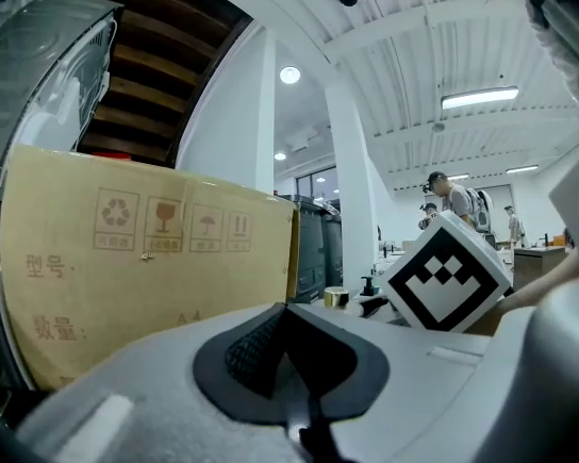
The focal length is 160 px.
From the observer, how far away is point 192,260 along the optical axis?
0.644 ft

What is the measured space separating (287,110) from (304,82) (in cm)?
92.2

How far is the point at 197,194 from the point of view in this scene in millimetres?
196

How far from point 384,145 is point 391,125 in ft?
1.484

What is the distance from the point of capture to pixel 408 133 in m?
2.096

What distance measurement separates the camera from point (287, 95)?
3.170 metres

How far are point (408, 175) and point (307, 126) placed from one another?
10.320ft

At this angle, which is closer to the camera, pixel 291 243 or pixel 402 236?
pixel 291 243

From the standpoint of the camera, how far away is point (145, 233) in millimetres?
148

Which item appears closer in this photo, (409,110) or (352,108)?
(352,108)

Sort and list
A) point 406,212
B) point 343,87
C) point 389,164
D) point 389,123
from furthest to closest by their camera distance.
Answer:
point 406,212, point 389,164, point 389,123, point 343,87

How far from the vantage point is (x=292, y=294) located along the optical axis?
0.427 m

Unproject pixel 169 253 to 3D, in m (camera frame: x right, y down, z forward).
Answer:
(-0.150, 0.029, 0.172)

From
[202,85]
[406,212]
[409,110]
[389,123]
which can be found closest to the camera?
[202,85]

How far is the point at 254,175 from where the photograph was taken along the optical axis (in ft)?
1.875

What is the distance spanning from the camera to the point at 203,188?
0.203 meters

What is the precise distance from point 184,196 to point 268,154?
51.9 centimetres

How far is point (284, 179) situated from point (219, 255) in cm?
661.1

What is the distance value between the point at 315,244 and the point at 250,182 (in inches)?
24.28

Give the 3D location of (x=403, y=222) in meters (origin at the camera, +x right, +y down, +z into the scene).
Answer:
(3.590, -0.247, 4.467)

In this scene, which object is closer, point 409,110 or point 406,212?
point 409,110

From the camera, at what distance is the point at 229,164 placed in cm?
71.2

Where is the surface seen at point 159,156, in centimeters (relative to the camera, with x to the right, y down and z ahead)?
(-131.5, -75.2, 124.7)
